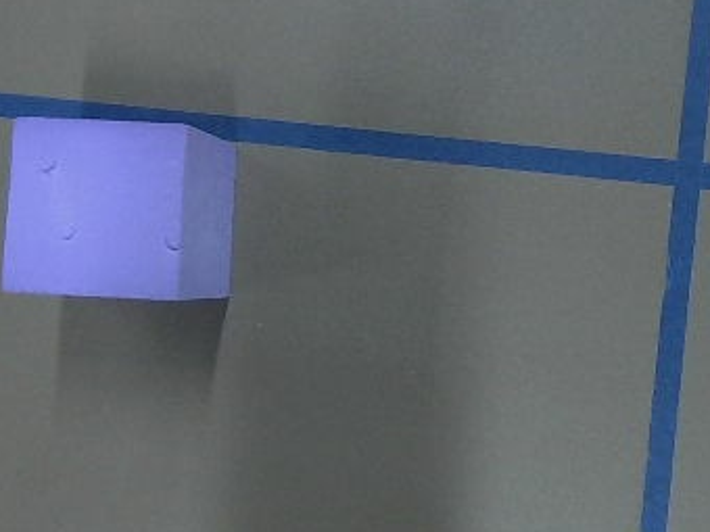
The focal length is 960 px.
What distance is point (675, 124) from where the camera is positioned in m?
0.365

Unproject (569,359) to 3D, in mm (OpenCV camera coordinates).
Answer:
(83, 37, 371)

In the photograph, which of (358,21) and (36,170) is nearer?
(36,170)

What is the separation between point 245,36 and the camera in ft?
1.285

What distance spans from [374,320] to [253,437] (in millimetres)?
66

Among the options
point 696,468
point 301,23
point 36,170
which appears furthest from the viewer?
point 301,23

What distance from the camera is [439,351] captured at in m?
0.379

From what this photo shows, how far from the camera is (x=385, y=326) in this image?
1.254 feet

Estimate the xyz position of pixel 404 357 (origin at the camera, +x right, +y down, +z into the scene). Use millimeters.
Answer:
(20, 36, 381)

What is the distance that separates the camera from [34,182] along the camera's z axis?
0.342 meters

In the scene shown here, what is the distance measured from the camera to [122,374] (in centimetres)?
39.8

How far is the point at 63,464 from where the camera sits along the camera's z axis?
0.401 metres

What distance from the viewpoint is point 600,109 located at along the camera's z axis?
37.0 cm

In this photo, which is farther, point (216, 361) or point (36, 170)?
point (216, 361)

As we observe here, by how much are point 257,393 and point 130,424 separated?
2.07 inches

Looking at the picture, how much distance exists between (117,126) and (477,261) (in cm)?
14.2

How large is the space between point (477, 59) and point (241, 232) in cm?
11.7

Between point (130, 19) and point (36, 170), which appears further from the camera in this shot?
point (130, 19)

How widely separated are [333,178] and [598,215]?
106 millimetres

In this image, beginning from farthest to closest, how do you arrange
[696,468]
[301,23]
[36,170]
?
[301,23] → [696,468] → [36,170]

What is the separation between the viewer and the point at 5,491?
0.405 meters

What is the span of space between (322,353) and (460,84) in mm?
120

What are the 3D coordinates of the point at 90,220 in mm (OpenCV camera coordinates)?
(-89, -16, 338)
